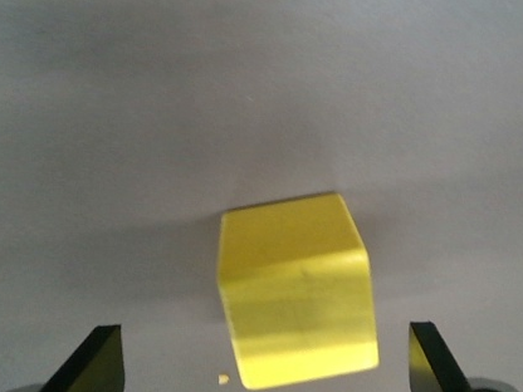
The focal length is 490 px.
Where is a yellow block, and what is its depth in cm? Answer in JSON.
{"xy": [293, 272], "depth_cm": 15.6}
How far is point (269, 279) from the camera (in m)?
0.16
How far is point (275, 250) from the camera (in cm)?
16.6
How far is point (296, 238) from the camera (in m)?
0.17
